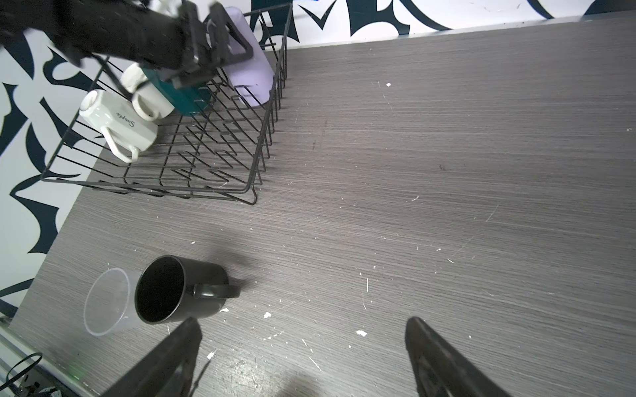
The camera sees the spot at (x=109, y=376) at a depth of 37.3cm.
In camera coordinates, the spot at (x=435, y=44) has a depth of 41.3cm.
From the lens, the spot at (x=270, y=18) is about 50.2cm away.
